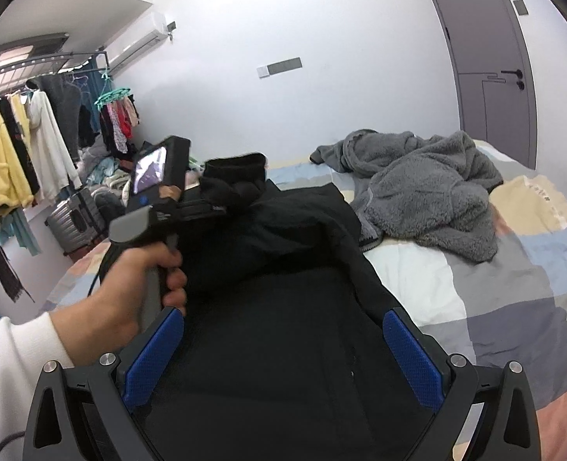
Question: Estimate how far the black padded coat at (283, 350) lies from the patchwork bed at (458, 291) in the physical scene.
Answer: 23.9 centimetres

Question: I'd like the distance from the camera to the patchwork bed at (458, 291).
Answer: 24.9 centimetres

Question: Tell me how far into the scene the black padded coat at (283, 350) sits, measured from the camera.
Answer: 21.8 centimetres

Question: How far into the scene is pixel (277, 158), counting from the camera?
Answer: 188.6 centimetres

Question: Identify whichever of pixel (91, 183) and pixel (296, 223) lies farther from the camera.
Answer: pixel (91, 183)

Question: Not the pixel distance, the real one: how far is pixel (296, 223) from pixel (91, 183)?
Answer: 216.8 centimetres

